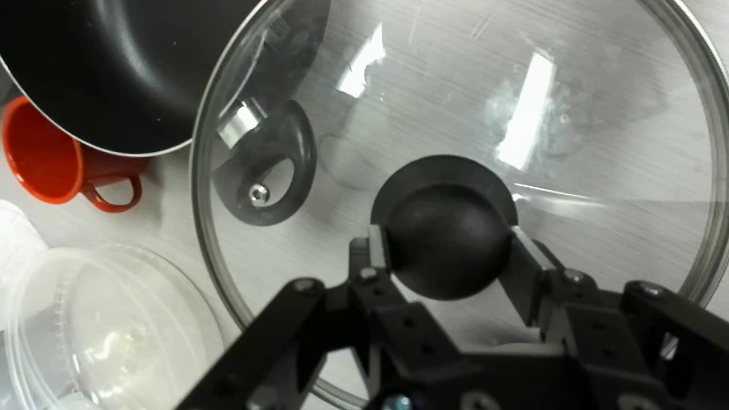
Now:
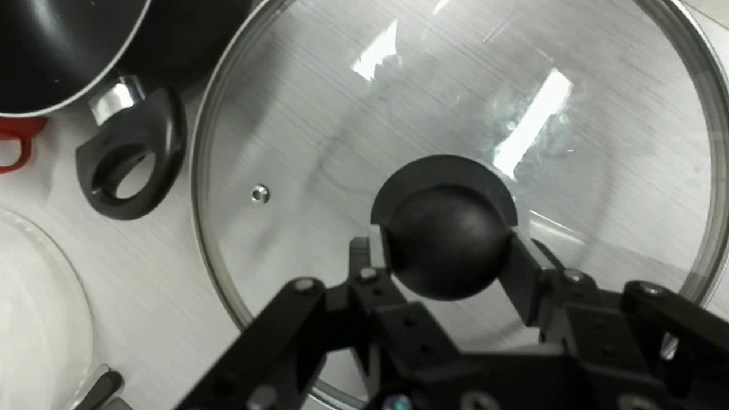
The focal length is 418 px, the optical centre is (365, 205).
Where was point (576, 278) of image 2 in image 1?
on the gripper
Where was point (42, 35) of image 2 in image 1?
[136, 82]
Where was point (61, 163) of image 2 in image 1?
[168, 195]
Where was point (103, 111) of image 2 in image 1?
[233, 134]
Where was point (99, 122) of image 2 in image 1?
[230, 144]
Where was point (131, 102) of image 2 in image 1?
[255, 122]
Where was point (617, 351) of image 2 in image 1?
on the gripper
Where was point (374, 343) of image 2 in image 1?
on the gripper
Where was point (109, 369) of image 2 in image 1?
hidden
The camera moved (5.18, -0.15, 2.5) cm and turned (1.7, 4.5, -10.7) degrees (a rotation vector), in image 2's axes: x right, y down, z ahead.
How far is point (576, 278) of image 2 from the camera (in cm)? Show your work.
Match in image 1: it moves with the camera, so can't triangulate
Depth ≈ 12.5 cm
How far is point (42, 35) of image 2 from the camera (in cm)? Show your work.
Match in image 1: (136, 82)
Lens distortion: small
Corrected for the turn = (136, 82) rotated by (-1.7, -4.5, 10.7) degrees = (121, 45)
Shift in x = 121 − 42 = 79 px
Pixels from centre = 121 − 365 = -244 px
Depth = (focal length × move right − pixels from centre × move ahead) / shift = (418 × 5.18 − (-244) × 2.5) / 79 = (2165.24 − (-610)) / 79 = 2775.24 / 79 = 35.1 cm
